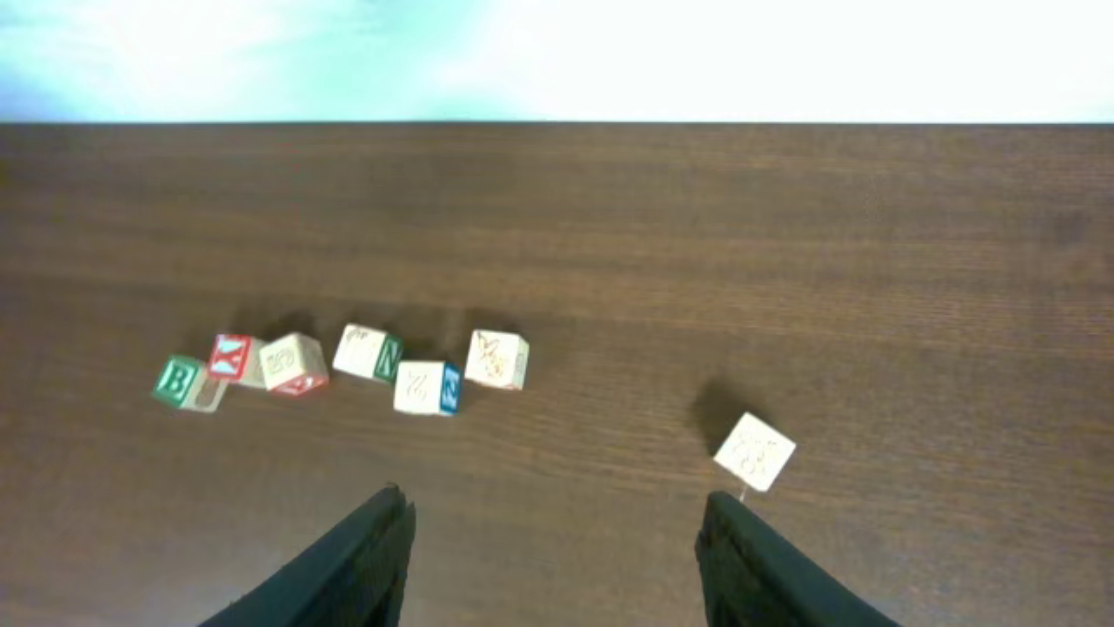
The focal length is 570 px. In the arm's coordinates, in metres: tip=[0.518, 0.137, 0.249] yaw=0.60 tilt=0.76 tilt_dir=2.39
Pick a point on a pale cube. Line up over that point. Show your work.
Pale cube: pixel (496, 349)
Spot straight below the gripper: (639, 501)
Gap right in the image ≈ -0.082 m
Gap up in the image ≈ 0.088 m
Image right, in the arm's axes = (cos(yaw), sin(yaw)) = (cos(0.60), sin(0.60)) = (0.825, 0.565)
Image up, in the arm's axes = (-sin(yaw), cos(yaw)) = (-0.565, 0.825)
Move = gap right × image right + gap up × image up = -0.082 × (0.825, 0.565) + 0.088 × (-0.565, 0.825) = (-0.117, 0.026) m
New position = tip + move = (0.518, 0.137) + (-0.117, 0.026) = (0.401, 0.163) m
Distance to move = √((-0.117)² + 0.026²) = 0.120 m
Lined up before moving (within 0.02 m)? 0.120 ≥ 0.02, so no
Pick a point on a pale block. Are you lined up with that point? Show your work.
Pale block: pixel (756, 451)
Spot straight below the gripper: (639, 501)
Gap right in the image ≈ 0.064 m
Gap up in the image ≈ 0.026 m
Image right, in the arm's axes = (cos(yaw), sin(yaw)) = (cos(0.60), sin(0.60)) = (0.825, 0.565)
Image up, in the arm's axes = (-sin(yaw), cos(yaw)) = (-0.565, 0.825)
Move = gap right × image right + gap up × image up = 0.064 × (0.825, 0.565) + 0.026 × (-0.565, 0.825) = (0.038, 0.058) m
New position = tip + move = (0.518, 0.137) + (0.038, 0.058) = (0.556, 0.195) m
Distance to move = √(0.038² + 0.058²) = 0.069 m
Lined up (within 0.02 m)? 0.069 ≥ 0.02, so no
